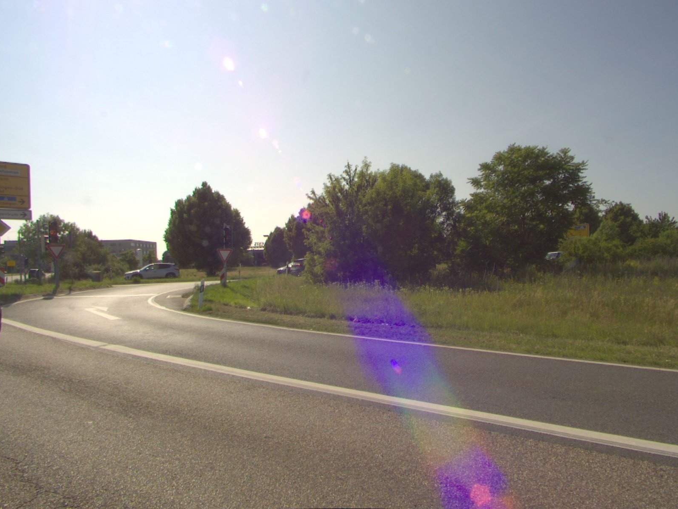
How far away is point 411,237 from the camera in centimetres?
2348

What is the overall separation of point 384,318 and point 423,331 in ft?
6.43

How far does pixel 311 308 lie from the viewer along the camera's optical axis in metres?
13.0

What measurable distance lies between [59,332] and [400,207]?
17.7 metres

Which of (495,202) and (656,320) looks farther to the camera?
(495,202)

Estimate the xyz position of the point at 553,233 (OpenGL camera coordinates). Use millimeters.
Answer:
(14851, 1402, -28669)

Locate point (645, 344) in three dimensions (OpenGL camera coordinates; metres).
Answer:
(5.95, -1.67, -7.98)

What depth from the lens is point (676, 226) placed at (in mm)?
51683

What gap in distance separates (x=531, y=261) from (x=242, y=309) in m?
22.2

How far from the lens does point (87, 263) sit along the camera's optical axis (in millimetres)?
66249

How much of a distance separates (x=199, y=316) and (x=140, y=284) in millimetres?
16037

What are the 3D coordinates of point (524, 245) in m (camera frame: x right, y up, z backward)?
(12.64, 0.58, -28.13)

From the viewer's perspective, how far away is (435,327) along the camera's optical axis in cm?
1030

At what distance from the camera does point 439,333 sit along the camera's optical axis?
9.29 meters

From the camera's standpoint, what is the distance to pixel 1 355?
699 centimetres

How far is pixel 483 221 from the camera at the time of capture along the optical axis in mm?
28486

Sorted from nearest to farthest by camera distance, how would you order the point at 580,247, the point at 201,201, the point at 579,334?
the point at 579,334
the point at 580,247
the point at 201,201

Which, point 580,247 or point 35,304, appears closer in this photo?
point 35,304

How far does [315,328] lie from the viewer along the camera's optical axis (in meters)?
9.96

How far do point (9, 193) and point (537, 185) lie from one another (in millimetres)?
30742

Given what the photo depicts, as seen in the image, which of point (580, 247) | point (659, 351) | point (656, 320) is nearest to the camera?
point (659, 351)

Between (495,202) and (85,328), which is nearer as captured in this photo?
(85,328)

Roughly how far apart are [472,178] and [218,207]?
92.8 ft
